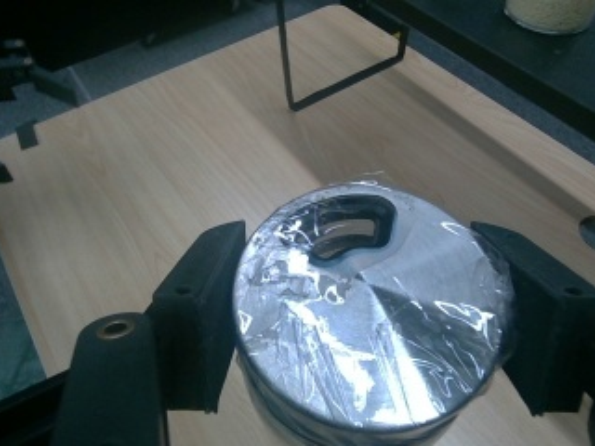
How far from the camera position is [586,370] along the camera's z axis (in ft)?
0.231

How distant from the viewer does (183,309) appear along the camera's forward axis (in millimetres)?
71

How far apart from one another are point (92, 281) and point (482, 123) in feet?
2.002

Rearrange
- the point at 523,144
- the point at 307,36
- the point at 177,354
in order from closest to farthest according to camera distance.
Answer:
the point at 177,354 → the point at 523,144 → the point at 307,36

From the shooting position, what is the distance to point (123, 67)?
1.694 meters

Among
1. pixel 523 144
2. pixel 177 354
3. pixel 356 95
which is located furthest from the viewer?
pixel 356 95

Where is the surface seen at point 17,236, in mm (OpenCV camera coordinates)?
(-371, 19, 558)

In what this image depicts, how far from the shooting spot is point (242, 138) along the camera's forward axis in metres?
0.647

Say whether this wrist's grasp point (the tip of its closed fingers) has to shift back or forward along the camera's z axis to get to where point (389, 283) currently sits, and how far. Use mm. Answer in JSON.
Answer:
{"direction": "back", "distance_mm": 30}

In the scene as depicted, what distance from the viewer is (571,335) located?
0.070m

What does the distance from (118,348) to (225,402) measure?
397 millimetres

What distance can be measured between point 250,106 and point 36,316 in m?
0.430

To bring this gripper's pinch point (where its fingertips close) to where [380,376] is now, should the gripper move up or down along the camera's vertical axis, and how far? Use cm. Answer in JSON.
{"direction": "down", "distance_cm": 2.1}

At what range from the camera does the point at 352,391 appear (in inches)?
2.76

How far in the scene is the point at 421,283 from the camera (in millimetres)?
81

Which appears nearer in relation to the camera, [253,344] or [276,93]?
[253,344]

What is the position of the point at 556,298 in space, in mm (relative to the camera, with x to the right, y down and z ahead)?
(46, 13, 69)

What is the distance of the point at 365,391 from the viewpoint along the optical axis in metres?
0.070

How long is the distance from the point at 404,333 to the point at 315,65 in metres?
0.743

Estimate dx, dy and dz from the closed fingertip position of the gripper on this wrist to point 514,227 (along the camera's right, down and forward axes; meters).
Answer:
(0.271, -0.001, 0.407)

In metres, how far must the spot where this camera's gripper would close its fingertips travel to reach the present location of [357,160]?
0.508

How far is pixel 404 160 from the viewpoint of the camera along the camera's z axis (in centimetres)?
59.9

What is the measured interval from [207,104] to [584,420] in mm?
669

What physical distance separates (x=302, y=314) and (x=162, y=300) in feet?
0.084

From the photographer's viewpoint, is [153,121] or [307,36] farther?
[307,36]

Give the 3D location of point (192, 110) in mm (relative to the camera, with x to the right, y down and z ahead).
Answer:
(-175, -189, 691)

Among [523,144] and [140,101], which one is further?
[140,101]
